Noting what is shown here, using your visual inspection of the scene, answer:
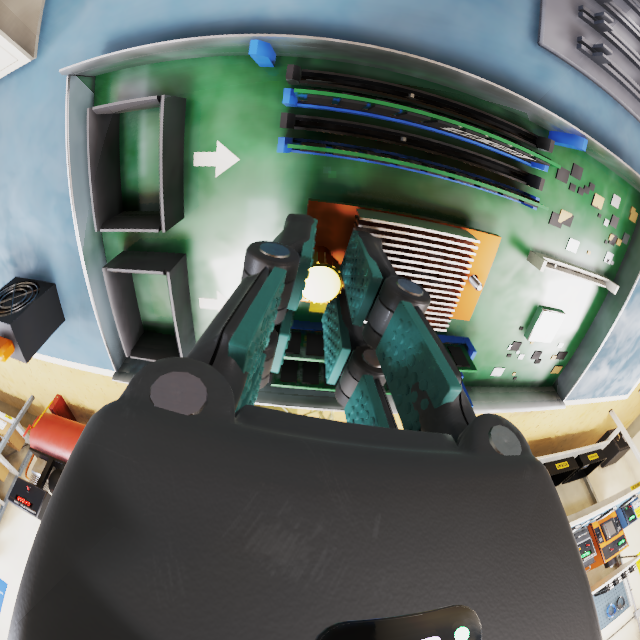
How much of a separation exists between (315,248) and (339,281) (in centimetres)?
3.1

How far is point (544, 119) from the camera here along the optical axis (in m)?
0.11

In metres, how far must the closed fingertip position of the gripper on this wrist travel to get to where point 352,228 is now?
0.04

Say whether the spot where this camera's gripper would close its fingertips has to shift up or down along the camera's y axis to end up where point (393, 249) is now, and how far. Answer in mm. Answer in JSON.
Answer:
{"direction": "up", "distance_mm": 21}

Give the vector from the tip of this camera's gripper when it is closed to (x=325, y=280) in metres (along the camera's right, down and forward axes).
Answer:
(0.002, -0.005, 0.003)

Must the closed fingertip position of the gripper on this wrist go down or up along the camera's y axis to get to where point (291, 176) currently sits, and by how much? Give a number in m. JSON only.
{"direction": "up", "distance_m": 0.063}

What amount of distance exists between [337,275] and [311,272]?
0.01 metres

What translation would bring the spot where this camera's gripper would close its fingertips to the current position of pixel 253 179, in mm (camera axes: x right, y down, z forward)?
(-35, -62, 20)

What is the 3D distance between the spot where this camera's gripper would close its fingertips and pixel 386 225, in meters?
0.05

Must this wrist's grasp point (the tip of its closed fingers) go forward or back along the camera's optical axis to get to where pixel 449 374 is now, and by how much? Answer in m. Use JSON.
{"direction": "back", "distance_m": 0.067}

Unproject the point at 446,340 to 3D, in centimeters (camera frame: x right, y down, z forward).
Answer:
(8.9, 1.4, 20.3)

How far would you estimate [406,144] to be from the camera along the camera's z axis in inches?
5.16

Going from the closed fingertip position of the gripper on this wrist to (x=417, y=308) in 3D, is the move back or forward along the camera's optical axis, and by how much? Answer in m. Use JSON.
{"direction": "back", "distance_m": 0.044}

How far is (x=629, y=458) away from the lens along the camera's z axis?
2.00 metres

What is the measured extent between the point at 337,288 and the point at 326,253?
0.02m

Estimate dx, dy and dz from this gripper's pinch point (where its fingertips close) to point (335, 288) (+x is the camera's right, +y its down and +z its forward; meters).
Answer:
(0.007, -0.002, 0.006)

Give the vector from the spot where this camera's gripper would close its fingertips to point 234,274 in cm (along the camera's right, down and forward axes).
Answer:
(-5.2, -1.6, 5.2)

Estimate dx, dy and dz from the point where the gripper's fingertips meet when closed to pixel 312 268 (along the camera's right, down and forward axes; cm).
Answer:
(-0.3, -1.0, 0.0)

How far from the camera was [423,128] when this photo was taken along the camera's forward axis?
0.13 m

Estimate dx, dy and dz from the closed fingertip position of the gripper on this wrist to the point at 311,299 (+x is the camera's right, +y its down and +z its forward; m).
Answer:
(-0.004, 0.003, 0.009)
